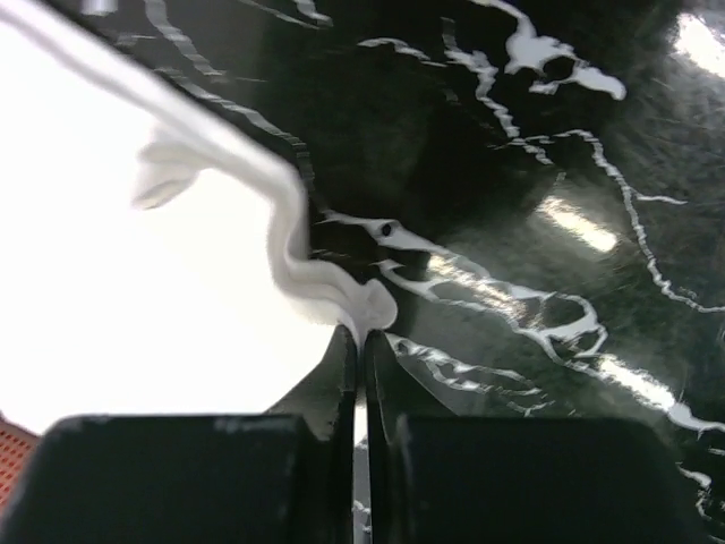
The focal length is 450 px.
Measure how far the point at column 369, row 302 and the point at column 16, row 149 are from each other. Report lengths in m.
0.144
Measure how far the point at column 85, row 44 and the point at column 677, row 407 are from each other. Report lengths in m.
0.226
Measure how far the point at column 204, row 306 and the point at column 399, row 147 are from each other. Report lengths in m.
0.116
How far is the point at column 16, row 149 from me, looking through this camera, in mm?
164
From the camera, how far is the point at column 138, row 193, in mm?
162
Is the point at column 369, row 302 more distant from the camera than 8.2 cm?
Yep
